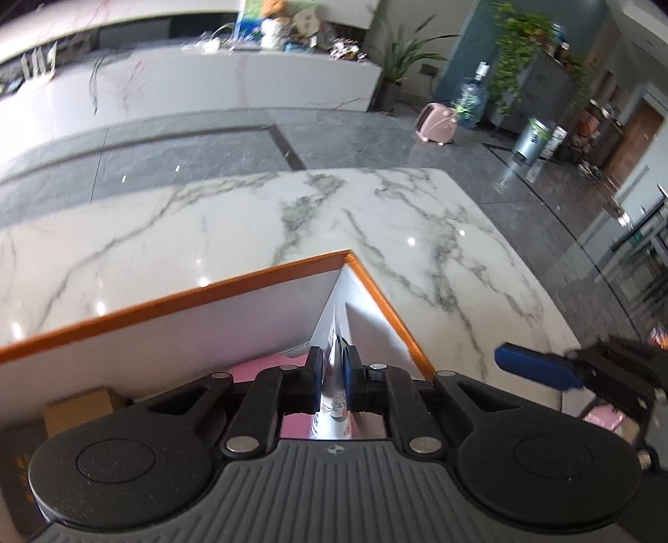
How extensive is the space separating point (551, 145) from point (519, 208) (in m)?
1.817

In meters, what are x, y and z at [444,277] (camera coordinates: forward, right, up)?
(0.356, 0.129, 0.003)

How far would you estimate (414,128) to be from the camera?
1716mm

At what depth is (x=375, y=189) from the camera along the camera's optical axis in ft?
1.414

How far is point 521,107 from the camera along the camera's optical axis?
6.497 feet

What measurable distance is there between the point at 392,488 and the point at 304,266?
12.9 centimetres

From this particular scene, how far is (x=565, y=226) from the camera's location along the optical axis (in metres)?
1.658

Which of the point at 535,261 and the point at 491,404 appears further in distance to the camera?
the point at 535,261

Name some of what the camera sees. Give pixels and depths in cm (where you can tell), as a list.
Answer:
- thin floral packet (334, 401): 13.0 cm
- orange-rimmed box (175, 299)

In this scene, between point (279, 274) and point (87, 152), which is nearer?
point (279, 274)

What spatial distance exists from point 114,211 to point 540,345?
542 millimetres

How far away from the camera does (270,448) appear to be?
6.1 cm

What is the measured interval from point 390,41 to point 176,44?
1.175 metres

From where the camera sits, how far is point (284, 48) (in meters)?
1.216

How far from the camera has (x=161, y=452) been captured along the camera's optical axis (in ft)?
0.168

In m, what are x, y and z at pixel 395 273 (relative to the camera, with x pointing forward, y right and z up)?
(0.339, 0.065, 0.007)

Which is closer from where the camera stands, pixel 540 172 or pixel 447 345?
pixel 447 345

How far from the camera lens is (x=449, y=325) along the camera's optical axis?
0.314 m
